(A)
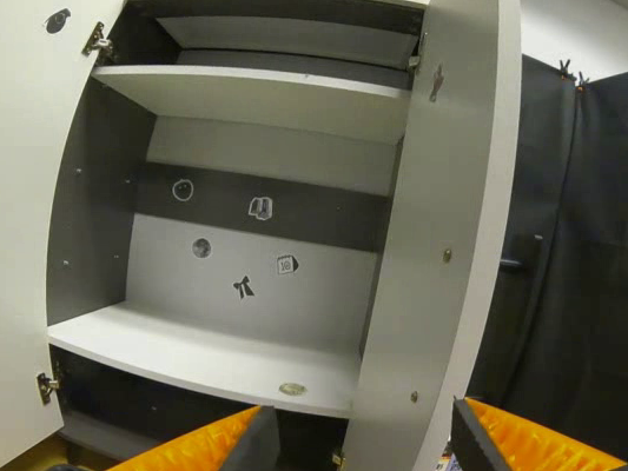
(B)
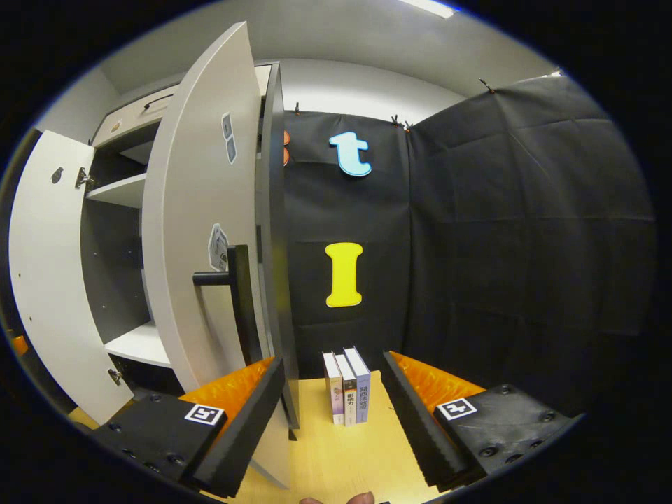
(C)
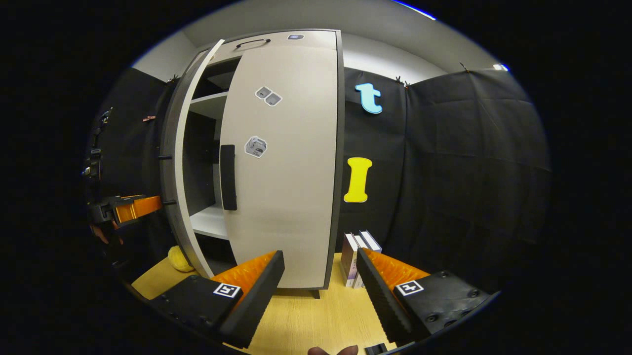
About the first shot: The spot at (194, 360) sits 52.7cm from the camera.
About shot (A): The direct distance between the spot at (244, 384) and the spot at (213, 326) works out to 25.0cm.
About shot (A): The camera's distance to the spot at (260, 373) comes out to 52.7cm.
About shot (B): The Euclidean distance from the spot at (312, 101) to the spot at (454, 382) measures 135.9cm.
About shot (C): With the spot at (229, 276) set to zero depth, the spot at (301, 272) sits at 29.0cm.
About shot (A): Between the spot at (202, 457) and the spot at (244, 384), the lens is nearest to the spot at (202, 457).
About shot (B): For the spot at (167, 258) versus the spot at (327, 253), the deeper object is the spot at (327, 253).
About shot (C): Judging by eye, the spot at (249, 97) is 27.4cm from the camera.
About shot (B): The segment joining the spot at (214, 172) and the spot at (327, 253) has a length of 80.5cm.
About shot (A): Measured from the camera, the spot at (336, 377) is 56.3cm away.
